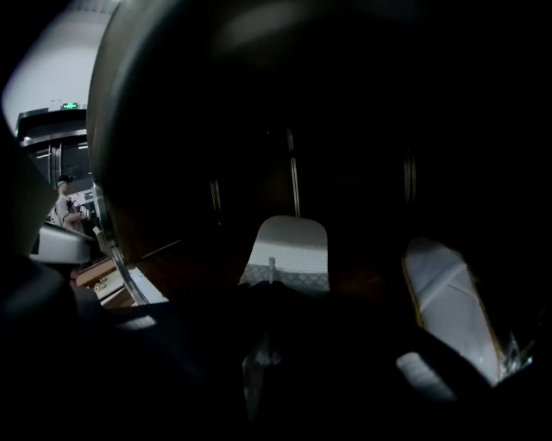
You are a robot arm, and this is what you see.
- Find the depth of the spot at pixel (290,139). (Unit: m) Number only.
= 0.373
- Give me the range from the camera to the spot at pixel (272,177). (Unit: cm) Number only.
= 43.2
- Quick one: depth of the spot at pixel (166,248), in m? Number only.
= 0.335
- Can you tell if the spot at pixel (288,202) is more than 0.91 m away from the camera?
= nope
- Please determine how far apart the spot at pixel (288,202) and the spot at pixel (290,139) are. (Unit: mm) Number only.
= 203
